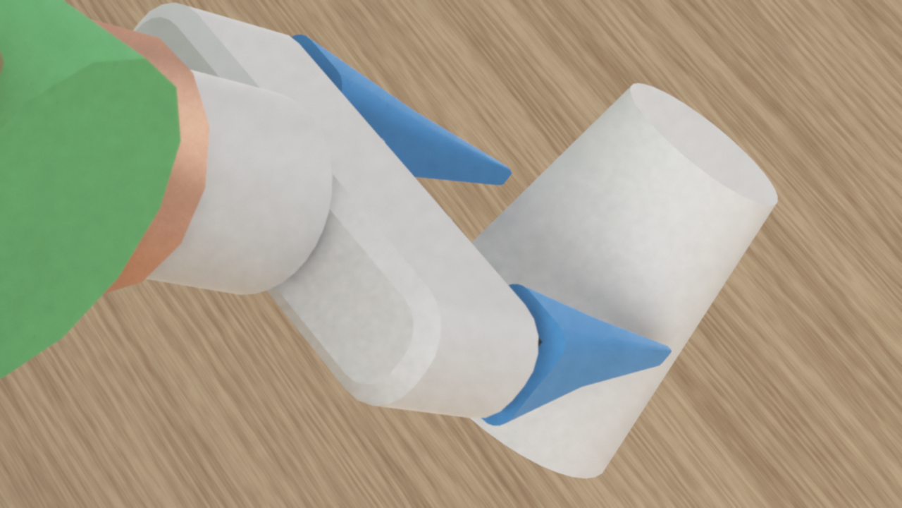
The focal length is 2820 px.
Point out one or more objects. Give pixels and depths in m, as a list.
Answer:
- cup [626,255]: 0.854 m

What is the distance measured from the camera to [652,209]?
851 mm

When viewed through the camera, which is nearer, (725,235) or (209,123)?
(209,123)

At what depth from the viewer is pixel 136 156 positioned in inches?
25.39

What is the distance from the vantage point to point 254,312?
7.532 ft

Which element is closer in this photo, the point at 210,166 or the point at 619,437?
the point at 210,166

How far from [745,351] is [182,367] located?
478mm

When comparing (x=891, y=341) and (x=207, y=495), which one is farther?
(x=891, y=341)

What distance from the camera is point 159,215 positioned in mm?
676

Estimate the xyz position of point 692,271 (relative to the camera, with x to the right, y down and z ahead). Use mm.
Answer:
(74, 5, 859)

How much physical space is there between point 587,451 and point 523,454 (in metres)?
0.02

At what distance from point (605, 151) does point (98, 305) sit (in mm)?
1451

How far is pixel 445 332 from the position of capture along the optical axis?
2.360 feet

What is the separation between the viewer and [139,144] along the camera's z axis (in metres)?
0.64

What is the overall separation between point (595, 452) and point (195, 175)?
0.24m

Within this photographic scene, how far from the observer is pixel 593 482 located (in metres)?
2.23

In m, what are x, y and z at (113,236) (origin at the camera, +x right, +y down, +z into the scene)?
(-0.079, -0.004, 0.657)

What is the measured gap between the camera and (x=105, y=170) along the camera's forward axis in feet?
2.09
